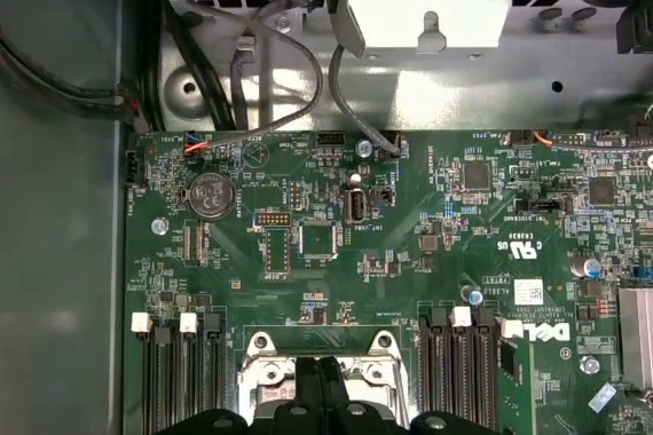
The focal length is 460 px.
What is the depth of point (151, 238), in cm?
21.1
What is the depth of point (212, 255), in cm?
21.0
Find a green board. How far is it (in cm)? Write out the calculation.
Location: (494, 212)
Edges: (125, 285), (615, 294)
Apparent size = sqrt((615 - 125)^2 + (294 - 285)^2) = 490 px
Physical size ≈ 22.6 cm
Distance = focal length * physical size / apparent size = 460 * 22.6 / 490 = 21.2 cm
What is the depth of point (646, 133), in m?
0.208
